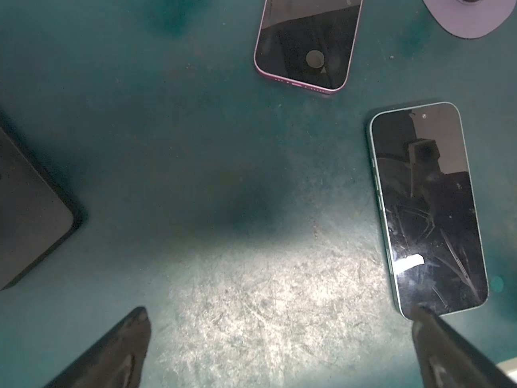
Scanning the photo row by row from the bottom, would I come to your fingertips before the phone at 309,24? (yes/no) Yes
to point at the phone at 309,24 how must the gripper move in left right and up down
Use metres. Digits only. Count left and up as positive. -0.025, 0.090
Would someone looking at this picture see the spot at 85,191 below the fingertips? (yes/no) No
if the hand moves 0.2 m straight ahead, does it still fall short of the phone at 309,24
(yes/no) No
